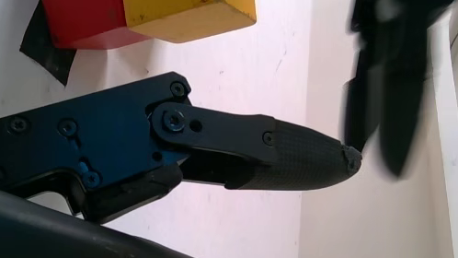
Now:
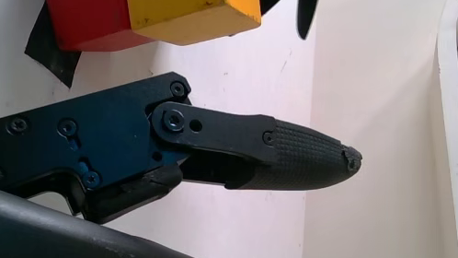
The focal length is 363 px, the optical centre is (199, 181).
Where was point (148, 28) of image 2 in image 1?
[144, 25]
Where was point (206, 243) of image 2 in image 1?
[203, 242]
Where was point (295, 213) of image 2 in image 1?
[291, 213]
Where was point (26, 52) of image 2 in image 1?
[21, 49]
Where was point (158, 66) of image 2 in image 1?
[154, 65]
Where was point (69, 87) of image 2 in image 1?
[64, 85]
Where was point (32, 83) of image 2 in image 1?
[28, 81]
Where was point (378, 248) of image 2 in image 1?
[374, 246]
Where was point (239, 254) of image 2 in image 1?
[236, 253]
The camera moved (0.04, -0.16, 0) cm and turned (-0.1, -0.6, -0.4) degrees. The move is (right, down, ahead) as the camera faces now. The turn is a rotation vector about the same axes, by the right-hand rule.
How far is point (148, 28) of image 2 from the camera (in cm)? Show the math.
Same point in image 1: (144, 25)
Lens distortion: small
Without the rotation = (144, 25) rotated by (0.1, 0.6, 0.4) degrees = (149, 24)
Disparity in y = 24 − 28 = -4 px, too small to triangulate
Depth ≈ 14.9 cm
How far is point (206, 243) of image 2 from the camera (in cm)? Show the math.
Same point in image 1: (203, 242)
Lens distortion: small
Without the rotation = (203, 242) rotated by (0.1, 0.6, 0.4) degrees = (206, 241)
Disparity in y = 241 − 243 = -2 px, too small to triangulate
Depth ≈ 29.7 cm
